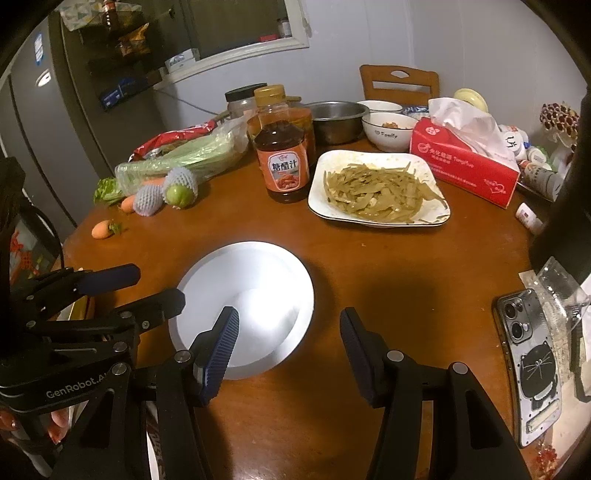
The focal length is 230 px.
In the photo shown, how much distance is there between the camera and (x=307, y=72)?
3.108ft

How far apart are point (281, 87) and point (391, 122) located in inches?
11.32

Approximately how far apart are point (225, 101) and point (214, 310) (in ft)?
4.310

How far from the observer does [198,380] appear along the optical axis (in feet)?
0.224

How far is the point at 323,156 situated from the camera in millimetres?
306

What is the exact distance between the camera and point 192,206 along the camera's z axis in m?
0.341

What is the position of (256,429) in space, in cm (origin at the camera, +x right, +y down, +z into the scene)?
(-2.7, 13.3, 13.3)

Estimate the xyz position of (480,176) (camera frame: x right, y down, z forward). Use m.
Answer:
(0.267, -0.107, 0.225)

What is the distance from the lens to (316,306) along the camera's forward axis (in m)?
0.197

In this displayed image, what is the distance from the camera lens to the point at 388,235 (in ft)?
0.771

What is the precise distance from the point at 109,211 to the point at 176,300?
0.489 metres

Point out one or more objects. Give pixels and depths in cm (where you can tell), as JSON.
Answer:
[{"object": "white bowl", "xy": [388, 129], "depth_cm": 30.8}, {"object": "phone", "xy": [532, 366]}, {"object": "dish", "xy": [377, 185], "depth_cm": 25.3}, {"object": "bottle", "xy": [283, 148], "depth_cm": 23.9}, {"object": "plate", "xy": [251, 281], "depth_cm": 18.8}, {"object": "steel bowl", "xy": [338, 120], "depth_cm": 34.2}]

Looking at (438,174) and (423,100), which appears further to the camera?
(423,100)

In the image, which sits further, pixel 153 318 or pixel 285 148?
pixel 285 148

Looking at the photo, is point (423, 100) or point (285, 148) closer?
point (285, 148)

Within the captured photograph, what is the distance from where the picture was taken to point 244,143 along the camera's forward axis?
0.363m

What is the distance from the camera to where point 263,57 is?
87.1cm

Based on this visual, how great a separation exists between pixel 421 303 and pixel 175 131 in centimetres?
50.7
